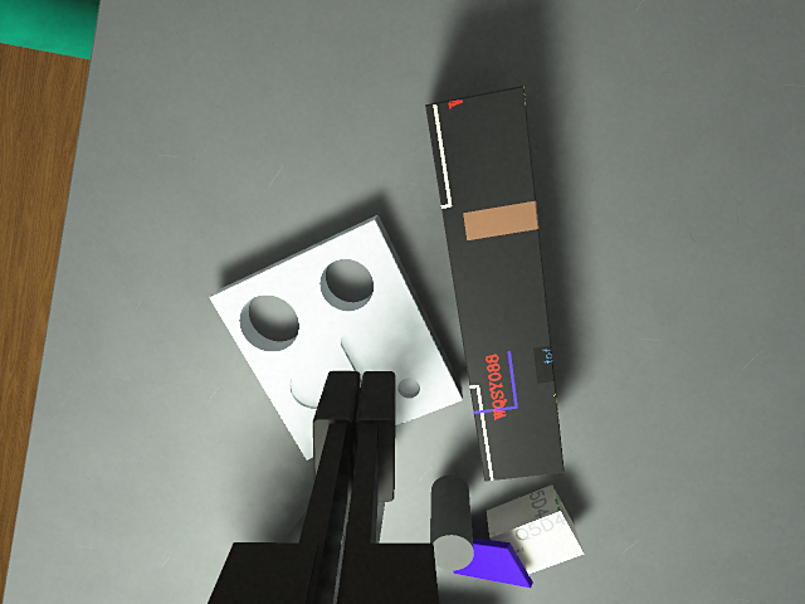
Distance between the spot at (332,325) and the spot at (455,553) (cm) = 17.9
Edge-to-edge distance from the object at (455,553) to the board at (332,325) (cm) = 6.6
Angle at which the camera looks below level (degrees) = 71
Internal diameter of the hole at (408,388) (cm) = 1.6
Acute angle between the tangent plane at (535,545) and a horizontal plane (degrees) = 0
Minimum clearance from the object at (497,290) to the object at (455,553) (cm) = 4.5
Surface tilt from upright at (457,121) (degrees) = 90
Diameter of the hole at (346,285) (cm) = 3.7
